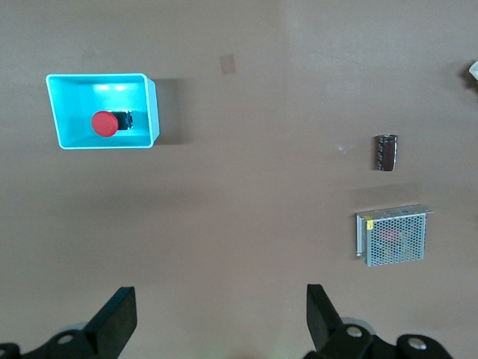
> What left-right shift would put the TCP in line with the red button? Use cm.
18.8 left
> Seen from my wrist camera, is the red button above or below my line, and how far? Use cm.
12.3 up
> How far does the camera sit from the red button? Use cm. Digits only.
42.0
